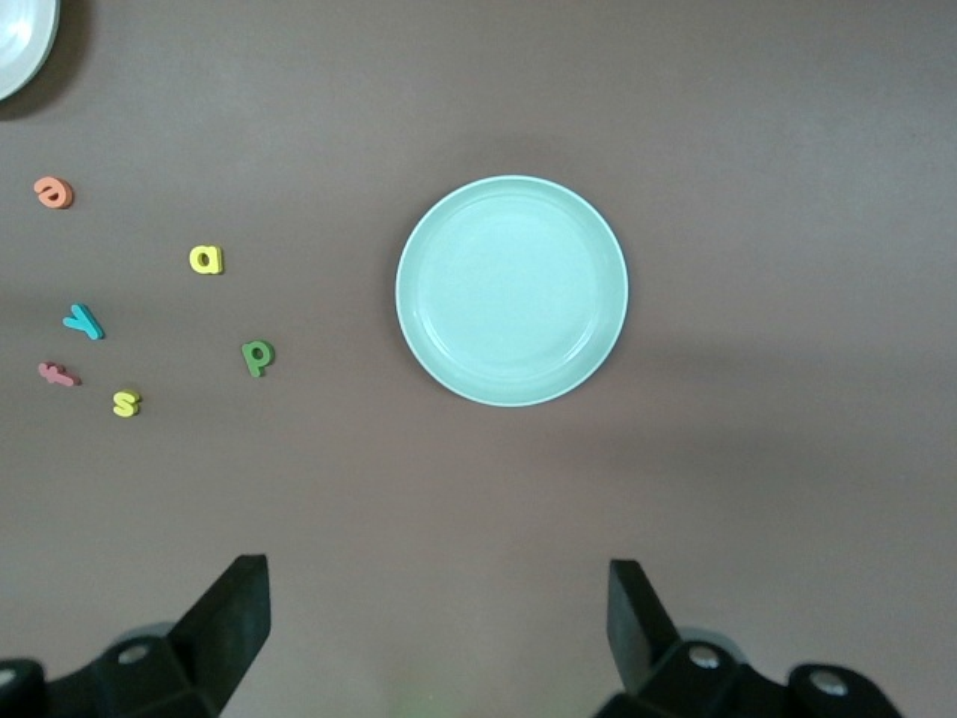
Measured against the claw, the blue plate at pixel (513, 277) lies right.
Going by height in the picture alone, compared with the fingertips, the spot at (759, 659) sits lower.
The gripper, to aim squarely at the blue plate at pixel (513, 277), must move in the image up.
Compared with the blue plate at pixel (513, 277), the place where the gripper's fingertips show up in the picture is lower.
